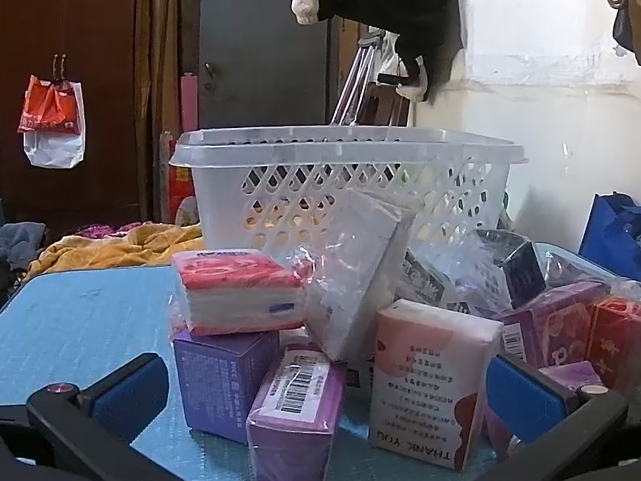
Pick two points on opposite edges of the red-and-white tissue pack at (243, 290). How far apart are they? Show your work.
Actual span ≈ 5.6 cm
Opposite edges: (179, 293), (305, 289)
Span in pixels = √((305 − 179)² + (293 − 289)²) = 126 px
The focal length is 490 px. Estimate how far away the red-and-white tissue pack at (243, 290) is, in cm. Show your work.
Depth = focal length × actual span / span in pixels = 490 × 5.6 / 126 = 21.8 cm
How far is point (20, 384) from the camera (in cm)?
26.3
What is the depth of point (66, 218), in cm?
230.1
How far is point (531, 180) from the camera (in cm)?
112.6
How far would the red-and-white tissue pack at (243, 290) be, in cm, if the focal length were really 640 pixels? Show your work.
Depth = focal length × actual span / span in pixels = 640 × 5.6 / 126 = 28.4 cm
